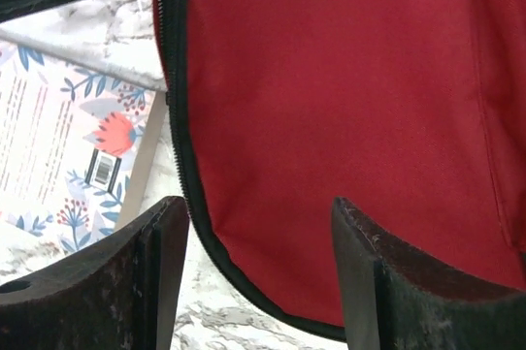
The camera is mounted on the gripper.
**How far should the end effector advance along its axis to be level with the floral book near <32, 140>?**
12.2 cm

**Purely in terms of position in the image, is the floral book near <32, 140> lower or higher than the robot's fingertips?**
higher

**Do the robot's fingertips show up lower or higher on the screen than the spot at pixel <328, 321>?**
higher

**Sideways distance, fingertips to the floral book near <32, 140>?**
left 16.9 cm

